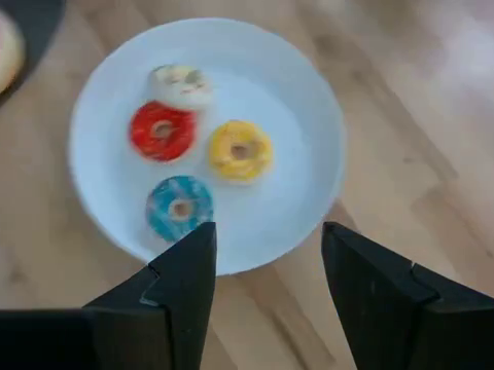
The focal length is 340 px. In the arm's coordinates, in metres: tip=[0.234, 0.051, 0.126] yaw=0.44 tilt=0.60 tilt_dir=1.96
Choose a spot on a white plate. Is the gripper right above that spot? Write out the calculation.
White plate: pixel (297, 93)
Spot straight below the gripper: (254, 255)
Error right in the picture ≈ 0.037 m
Error up in the picture ≈ 0.128 m
Picture right, in the arm's axes = (cos(yaw), sin(yaw)) = (cos(0.44), sin(0.44)) = (0.905, 0.426)
Picture up, in the arm's axes = (-sin(yaw), cos(yaw)) = (-0.426, 0.905)
Move = error right · picture right + error up · picture up = 0.037 · (0.905, 0.426) + 0.128 · (-0.426, 0.905) = (-0.021, 0.132) m
New position = tip + move = (0.234, 0.051) + (-0.021, 0.132) = (0.213, 0.183) m
Distance to move = √((-0.021)² + 0.132²) = 0.134 m
Lined up (within 0.02 m)? 0.134 ≥ 0.02, so no
